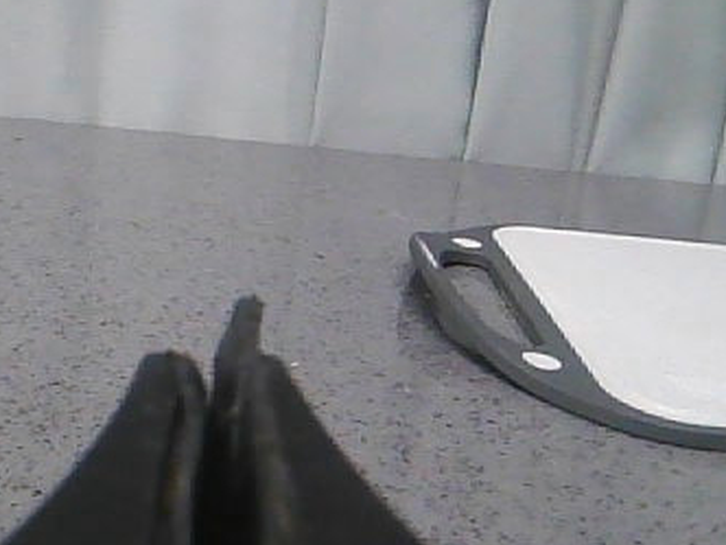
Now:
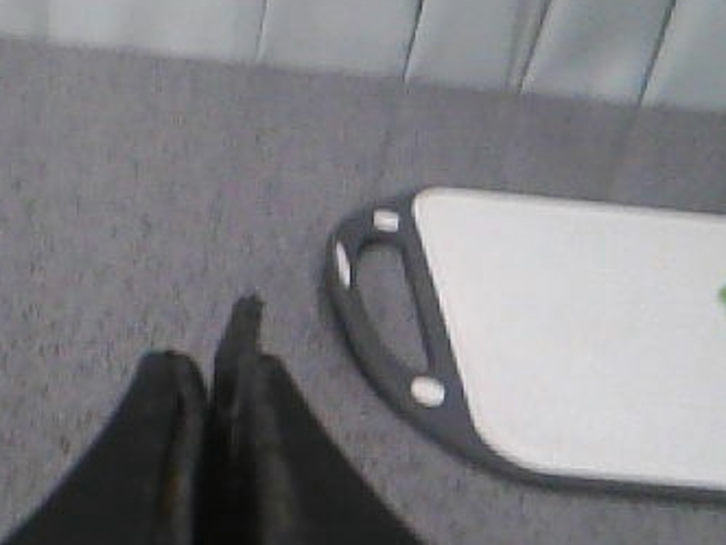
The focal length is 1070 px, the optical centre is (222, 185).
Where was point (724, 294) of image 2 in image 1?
out of view
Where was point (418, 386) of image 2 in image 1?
[531, 358]
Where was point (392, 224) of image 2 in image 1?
[474, 247]
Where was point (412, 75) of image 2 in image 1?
[471, 156]
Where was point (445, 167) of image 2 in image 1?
[519, 217]
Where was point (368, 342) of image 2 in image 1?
[467, 318]
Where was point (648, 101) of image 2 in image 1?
[720, 184]
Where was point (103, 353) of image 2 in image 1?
[172, 329]
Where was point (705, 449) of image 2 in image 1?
out of view
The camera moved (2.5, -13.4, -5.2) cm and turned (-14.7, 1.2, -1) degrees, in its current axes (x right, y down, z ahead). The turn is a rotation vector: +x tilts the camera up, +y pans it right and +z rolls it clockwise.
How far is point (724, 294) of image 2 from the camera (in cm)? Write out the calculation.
Same point in image 1: out of view, so can't triangulate
Depth ~ 59.1 cm
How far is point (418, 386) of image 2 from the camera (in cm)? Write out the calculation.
Same point in image 1: (531, 358)
Lens distortion: small
Without the rotation = (531, 358) rotated by (14.7, -1.2, 1) degrees = (504, 87)
Parallax in y = 87 - 386 = -299 px
Pixels from centre = 87 - 185 = -98 px
Depth = (focal length * move down - pixels from centre * move ahead) / parallax = (1070 * (-13.4) - (-98) * (-5.2)) / (-299) = (-14338 - 509.6) / (-299) = -14847.6 / (-299) = 49.7 cm
